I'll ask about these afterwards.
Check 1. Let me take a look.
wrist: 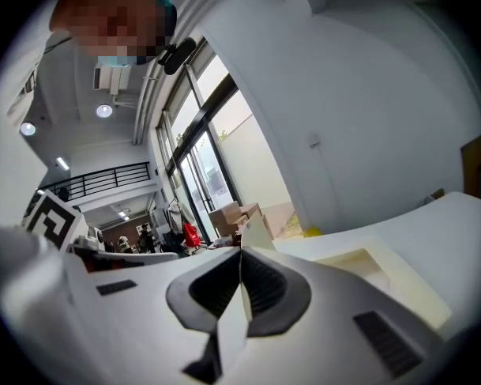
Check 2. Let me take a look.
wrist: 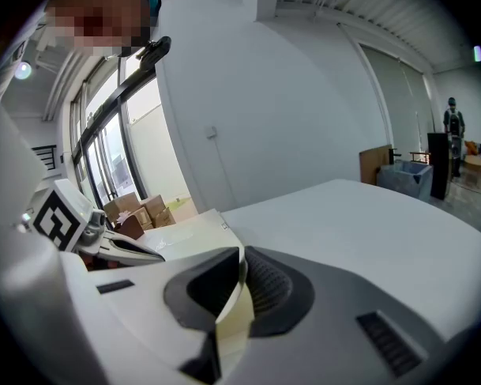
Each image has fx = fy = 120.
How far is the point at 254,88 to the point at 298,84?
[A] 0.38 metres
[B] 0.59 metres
A
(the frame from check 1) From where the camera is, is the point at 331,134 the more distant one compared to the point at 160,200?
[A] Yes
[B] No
B
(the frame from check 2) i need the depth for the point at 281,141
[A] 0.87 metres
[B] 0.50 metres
A
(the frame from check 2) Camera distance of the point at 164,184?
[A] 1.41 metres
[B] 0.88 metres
A
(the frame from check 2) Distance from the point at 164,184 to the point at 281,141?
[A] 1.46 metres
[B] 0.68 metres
A
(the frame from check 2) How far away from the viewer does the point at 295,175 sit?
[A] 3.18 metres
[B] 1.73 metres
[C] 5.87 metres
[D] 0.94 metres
D
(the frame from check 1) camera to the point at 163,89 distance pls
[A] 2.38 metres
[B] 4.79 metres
A
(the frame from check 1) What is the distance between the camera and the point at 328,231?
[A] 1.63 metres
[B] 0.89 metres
B
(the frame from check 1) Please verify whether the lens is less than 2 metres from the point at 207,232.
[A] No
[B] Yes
A
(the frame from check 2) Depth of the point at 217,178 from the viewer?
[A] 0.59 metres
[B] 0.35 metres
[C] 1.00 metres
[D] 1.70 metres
C
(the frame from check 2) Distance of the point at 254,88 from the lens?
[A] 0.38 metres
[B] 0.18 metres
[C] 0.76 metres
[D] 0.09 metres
C
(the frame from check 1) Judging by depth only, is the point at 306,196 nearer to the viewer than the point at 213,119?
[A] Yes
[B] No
A
